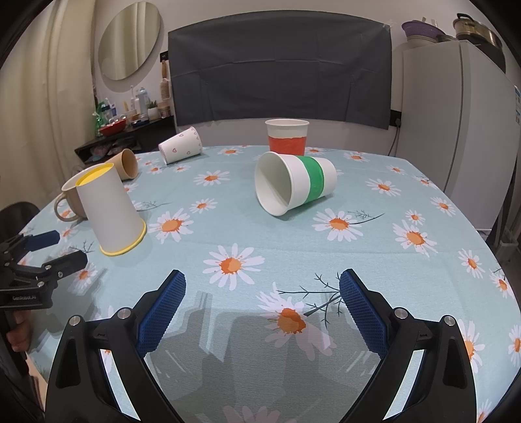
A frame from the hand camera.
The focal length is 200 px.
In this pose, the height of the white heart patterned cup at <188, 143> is 0.064 m.
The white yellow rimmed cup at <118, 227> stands 0.090 m high.
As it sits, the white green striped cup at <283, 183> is 0.068 m tall.
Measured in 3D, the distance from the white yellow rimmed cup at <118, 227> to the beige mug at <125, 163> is 0.268 m.
